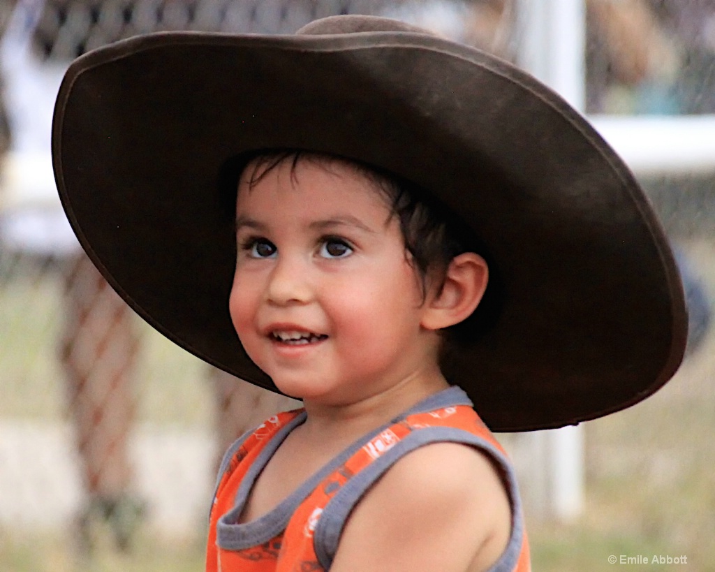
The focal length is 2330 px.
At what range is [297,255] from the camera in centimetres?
284

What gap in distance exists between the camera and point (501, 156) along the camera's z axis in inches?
103

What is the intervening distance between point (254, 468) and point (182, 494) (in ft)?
16.6

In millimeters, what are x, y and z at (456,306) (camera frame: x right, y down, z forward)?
(130, 26, 3045)

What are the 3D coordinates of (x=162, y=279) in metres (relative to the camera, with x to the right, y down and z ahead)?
(-0.29, -0.01, 3.44)

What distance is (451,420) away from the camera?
291cm

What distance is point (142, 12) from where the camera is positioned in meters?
6.39

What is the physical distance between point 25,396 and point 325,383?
7386 mm

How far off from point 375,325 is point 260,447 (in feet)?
1.71

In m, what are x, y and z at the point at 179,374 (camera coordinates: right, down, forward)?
(-0.82, 0.41, 10.66)

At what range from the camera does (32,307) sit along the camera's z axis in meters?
9.29

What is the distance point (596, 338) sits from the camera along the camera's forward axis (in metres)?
3.00

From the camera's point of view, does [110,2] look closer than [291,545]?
No

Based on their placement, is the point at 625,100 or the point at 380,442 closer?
the point at 380,442

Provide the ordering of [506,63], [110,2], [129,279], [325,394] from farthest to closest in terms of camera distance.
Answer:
[110,2] > [129,279] > [325,394] > [506,63]

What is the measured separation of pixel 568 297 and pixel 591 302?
0.13ft

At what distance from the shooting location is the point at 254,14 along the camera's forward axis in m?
6.61

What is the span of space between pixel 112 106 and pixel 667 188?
19.3ft

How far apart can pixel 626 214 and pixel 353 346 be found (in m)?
0.39

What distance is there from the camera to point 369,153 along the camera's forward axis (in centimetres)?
271

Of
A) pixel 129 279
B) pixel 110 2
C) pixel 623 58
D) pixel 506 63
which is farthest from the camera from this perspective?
pixel 623 58

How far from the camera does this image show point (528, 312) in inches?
121

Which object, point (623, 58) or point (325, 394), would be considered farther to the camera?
point (623, 58)
